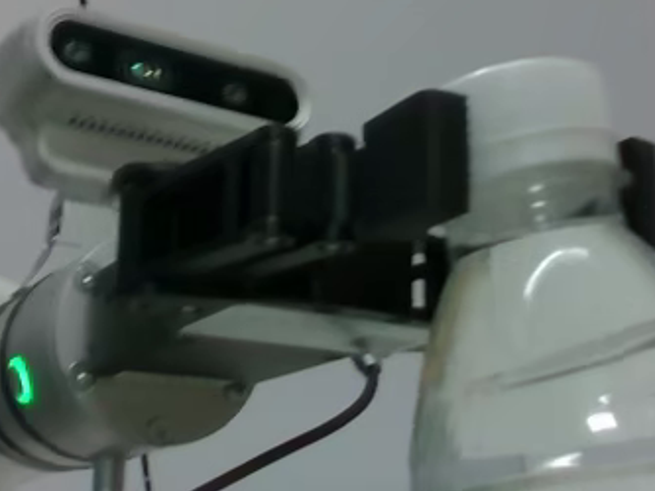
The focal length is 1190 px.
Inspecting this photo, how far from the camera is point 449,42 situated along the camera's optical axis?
0.813m

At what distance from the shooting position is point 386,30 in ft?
2.639

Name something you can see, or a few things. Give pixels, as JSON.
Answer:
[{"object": "white cap", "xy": [532, 109]}]

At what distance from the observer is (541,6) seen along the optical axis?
82.2cm

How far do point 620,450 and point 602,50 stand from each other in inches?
26.17

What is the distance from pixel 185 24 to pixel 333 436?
0.965 feet

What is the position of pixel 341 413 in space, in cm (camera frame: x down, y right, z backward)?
(11.1, 0.9, -78.1)

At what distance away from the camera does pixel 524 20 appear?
0.821 m

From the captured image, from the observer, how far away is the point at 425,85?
0.813m

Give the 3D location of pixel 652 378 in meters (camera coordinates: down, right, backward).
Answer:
(0.024, 0.059, -0.213)

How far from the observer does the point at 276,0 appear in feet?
2.592

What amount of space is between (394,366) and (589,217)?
1.969ft

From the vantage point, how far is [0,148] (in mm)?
767

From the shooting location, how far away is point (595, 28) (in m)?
0.830
